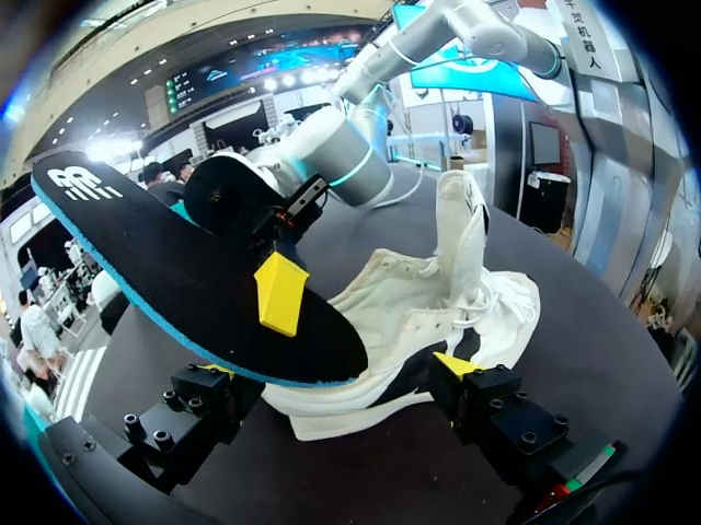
The direct distance between the shoe at [426, 328] and the spot at [206, 203] works out to 18.5 centimeters.
The spot at [388, 286] has a depth from the camera of 17.8 centimeters.
The photo places the shoe at [426, 328] at a depth of 12.6 centimeters.
From the viewpoint, the spot at [323, 448] is farther than the spot at [260, 283] by approximately 3.8 centimeters.
Checking the spot at [206, 203] against the spot at [297, 322], the one with less depth is the spot at [297, 322].
From the viewpoint of this photo, the spot at [207, 325] is 7.5 centimeters away.
